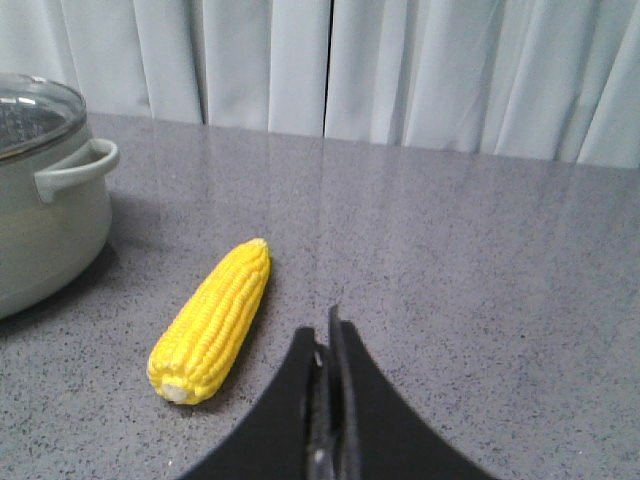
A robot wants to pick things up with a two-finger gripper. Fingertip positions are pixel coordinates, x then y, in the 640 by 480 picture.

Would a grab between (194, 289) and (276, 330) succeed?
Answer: Yes

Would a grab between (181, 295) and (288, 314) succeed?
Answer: Yes

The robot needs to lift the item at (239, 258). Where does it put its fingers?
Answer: [[176, 305], [278, 336]]

